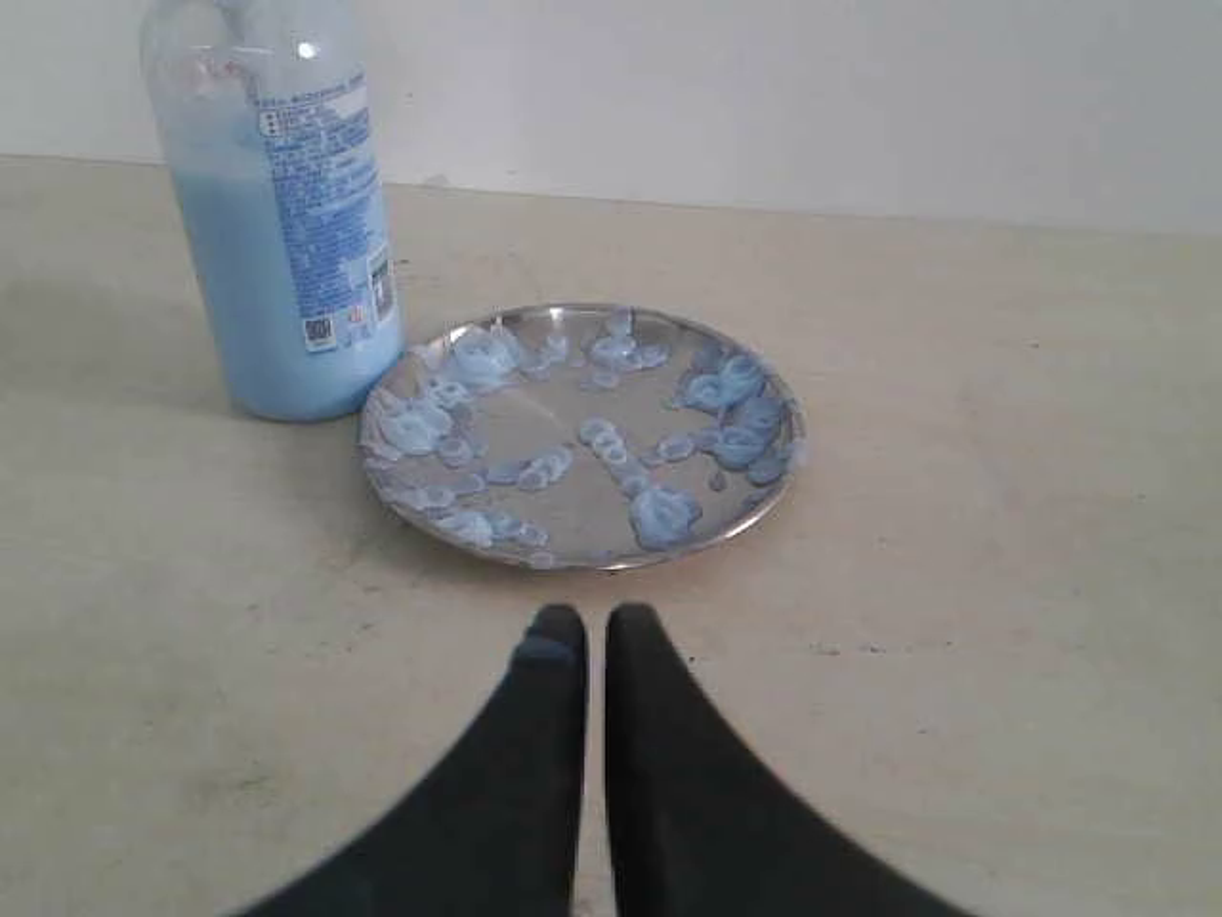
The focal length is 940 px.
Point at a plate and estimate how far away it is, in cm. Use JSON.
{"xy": [583, 436], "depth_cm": 44.4}
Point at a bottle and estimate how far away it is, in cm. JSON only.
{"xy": [283, 213], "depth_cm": 39.1}
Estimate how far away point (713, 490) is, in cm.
40.9
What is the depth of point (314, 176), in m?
0.39
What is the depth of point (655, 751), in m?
0.08
